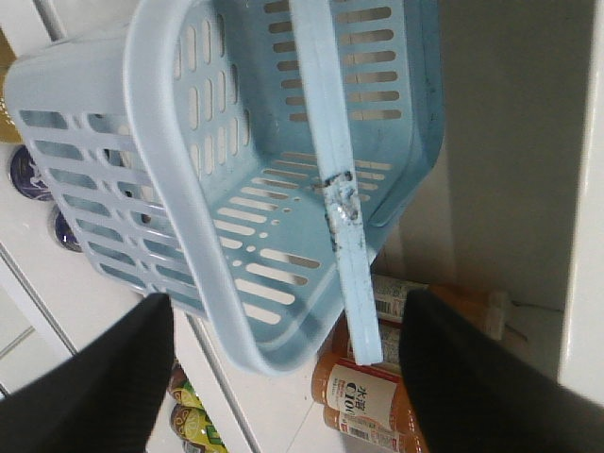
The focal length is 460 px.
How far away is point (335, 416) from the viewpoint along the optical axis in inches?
23.96

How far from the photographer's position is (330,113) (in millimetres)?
171

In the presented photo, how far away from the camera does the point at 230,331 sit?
22.3cm

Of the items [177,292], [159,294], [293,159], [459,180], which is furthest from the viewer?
[459,180]

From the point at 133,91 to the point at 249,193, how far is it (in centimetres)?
23.8

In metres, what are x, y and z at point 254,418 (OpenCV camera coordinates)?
(-0.040, 0.235, 0.525)

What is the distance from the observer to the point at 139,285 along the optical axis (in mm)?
295

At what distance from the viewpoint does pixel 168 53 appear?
0.177 meters

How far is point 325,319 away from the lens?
0.886ft

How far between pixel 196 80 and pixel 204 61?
0.057 ft

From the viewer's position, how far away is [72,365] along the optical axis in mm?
82

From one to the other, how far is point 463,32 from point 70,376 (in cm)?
52.1

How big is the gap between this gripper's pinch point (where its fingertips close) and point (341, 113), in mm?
85

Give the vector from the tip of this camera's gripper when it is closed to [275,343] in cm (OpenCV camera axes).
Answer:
(-0.9, 4.4, 13.4)

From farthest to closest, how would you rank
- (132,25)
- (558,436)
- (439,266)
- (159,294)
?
(439,266)
(132,25)
(159,294)
(558,436)

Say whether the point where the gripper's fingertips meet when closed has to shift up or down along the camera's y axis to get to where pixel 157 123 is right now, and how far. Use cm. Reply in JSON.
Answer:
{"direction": "up", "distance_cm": 6.2}

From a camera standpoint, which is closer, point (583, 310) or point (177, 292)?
point (583, 310)

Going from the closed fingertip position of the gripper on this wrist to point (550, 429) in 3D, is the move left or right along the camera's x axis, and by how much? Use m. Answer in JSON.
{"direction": "right", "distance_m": 0.035}

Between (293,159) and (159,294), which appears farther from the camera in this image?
(293,159)

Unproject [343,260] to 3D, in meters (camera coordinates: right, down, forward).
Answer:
(0.023, 0.022, 0.196)

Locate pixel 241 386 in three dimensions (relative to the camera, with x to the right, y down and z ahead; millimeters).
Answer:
(-52, 190, 499)

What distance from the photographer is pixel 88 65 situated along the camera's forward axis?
7.59 inches

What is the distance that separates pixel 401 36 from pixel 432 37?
27 millimetres

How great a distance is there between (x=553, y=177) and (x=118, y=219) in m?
0.486

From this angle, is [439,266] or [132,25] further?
[439,266]

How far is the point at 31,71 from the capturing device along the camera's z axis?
0.218 metres

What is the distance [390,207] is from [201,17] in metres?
0.209
